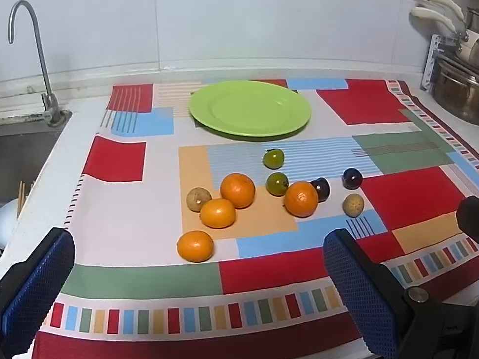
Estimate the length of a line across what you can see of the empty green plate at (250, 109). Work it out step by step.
Physical span ~ 22.0 cm
Opposite edges: (188, 103), (311, 115)
Apparent span = sqrt((311 - 188)**2 + (115 - 103)**2) = 124 px
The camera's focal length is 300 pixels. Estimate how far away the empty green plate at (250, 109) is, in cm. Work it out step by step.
Depth = focal length * physical span / apparent span = 300 * 22.0 / 124 = 53.2 cm
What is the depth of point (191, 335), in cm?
21.8
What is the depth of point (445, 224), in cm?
29.1
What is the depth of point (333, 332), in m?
0.207
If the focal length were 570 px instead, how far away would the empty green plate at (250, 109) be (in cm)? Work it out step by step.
Depth = focal length * physical span / apparent span = 570 * 22.0 / 124 = 101.1 cm
